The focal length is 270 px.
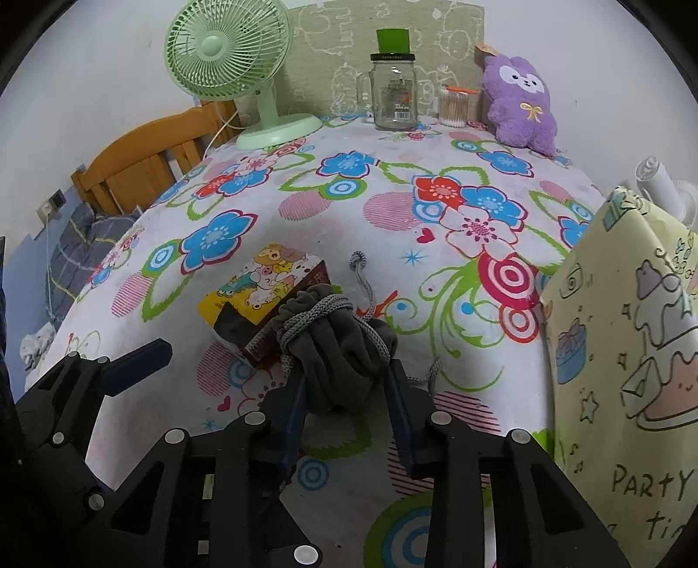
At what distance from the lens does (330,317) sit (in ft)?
0.390

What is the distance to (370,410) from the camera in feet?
0.409

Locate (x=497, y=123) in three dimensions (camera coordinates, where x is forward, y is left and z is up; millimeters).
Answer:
(334, -257, 301)

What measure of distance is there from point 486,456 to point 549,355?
99 mm

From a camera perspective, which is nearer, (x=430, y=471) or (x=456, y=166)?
(x=430, y=471)

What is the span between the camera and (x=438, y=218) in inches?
8.40

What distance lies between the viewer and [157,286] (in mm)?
203

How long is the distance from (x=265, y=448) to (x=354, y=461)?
0.058 meters

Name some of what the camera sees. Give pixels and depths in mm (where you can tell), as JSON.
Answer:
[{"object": "grey drawstring pouch", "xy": [340, 337], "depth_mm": 115}, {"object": "pale yellow party gift bag", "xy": [620, 350]}, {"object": "thin dark red packet", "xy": [262, 345], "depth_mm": 138}, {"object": "purple plush", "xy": [521, 105], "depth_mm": 282}, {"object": "glass jar", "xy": [393, 96]}, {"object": "yellow cartoon tissue pack", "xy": [258, 280], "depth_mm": 154}]

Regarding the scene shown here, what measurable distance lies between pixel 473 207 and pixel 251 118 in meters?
0.575

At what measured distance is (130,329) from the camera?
0.176 metres

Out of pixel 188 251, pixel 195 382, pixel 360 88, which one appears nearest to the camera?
pixel 195 382

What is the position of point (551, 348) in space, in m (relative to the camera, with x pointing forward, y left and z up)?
(0.119, -0.117, -0.028)

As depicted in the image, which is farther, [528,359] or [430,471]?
[528,359]

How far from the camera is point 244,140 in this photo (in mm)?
408

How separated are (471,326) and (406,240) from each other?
0.084 meters

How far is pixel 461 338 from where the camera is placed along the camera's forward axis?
0.469 ft

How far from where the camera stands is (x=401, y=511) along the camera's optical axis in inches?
3.59
